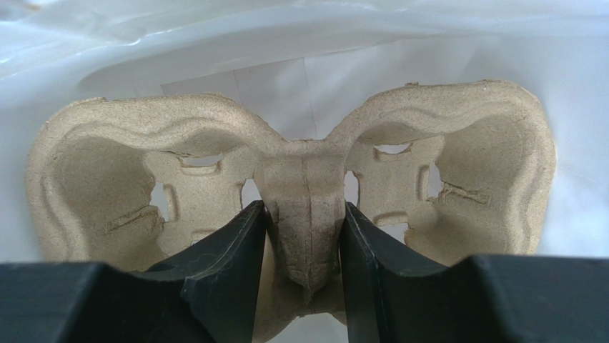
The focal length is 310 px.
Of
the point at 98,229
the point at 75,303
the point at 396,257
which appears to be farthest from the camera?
the point at 98,229

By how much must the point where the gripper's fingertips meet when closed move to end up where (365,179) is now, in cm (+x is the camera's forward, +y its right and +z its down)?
(0.1, 3.2, -1.3)

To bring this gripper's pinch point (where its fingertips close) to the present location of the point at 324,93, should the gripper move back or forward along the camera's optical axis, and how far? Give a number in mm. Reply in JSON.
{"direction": "forward", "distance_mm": 159}

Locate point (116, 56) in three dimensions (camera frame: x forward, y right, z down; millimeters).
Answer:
(269, -162, -99)

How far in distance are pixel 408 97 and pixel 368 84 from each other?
0.215 m

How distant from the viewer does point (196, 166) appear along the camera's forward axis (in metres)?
0.149

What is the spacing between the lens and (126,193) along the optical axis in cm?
14.2

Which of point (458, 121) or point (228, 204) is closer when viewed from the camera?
point (458, 121)

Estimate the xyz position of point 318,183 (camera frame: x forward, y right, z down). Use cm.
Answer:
(10.9, 0.6, 0.5)

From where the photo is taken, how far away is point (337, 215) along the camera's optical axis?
0.111 meters

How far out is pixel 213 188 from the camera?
0.497 feet

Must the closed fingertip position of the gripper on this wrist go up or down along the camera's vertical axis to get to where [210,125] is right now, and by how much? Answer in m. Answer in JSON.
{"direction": "up", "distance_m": 0.033}

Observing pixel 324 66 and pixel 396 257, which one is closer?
pixel 396 257

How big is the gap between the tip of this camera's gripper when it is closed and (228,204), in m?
0.036

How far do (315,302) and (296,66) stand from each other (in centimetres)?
23.3

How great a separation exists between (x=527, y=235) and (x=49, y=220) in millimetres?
192

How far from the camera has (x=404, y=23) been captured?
291 mm

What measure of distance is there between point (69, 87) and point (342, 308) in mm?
295

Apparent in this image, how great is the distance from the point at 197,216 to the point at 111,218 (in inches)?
1.49

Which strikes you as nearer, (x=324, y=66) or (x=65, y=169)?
(x=65, y=169)

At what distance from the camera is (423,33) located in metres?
0.298

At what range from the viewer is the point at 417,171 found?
0.152m

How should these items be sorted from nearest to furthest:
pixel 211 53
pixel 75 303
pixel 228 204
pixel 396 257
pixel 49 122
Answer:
1. pixel 75 303
2. pixel 396 257
3. pixel 49 122
4. pixel 228 204
5. pixel 211 53

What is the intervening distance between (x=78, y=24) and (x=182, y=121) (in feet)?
0.778

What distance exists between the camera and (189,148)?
0.124m

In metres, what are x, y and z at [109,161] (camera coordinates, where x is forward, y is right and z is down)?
(0.131, -0.082, -0.003)

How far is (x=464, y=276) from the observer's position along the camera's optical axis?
0.118 feet
